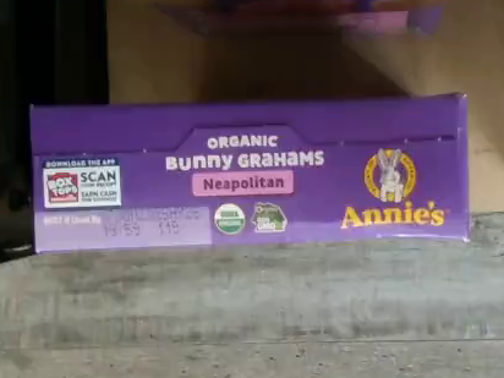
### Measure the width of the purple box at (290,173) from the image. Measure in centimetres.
4.3 centimetres.

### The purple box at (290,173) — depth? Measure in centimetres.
22.5 centimetres.

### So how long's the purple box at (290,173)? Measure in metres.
0.134 metres.

